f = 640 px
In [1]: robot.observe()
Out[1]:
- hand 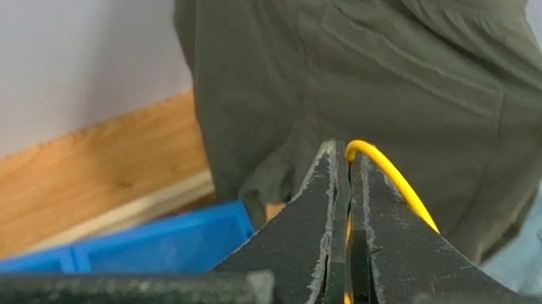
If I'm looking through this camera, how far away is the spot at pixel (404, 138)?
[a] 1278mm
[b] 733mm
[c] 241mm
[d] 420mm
d
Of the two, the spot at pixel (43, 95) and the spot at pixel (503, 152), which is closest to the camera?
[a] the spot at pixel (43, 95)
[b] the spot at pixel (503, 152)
b
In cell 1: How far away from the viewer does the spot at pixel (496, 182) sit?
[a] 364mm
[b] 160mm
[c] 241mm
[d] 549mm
a
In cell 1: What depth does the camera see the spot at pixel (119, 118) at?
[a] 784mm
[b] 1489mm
a
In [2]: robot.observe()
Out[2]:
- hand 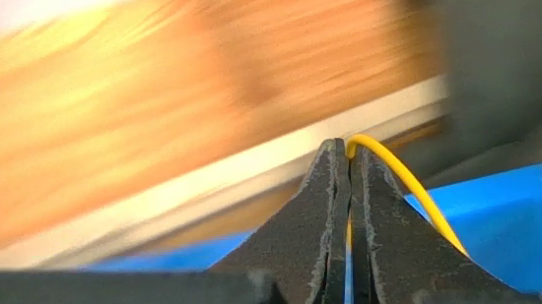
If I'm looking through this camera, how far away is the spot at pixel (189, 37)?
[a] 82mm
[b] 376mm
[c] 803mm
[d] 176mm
b
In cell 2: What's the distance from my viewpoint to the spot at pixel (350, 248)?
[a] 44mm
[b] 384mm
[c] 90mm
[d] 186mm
c
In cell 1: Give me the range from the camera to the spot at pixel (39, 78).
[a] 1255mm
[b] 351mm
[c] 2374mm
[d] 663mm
d
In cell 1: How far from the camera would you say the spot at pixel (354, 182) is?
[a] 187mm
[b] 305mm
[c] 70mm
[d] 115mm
d
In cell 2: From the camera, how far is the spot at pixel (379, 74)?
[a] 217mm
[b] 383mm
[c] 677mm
b
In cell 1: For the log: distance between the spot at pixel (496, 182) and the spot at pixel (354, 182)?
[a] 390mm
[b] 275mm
b
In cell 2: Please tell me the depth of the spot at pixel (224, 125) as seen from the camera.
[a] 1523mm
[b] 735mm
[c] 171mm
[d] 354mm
d
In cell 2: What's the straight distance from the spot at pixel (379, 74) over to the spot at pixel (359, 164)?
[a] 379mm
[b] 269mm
b
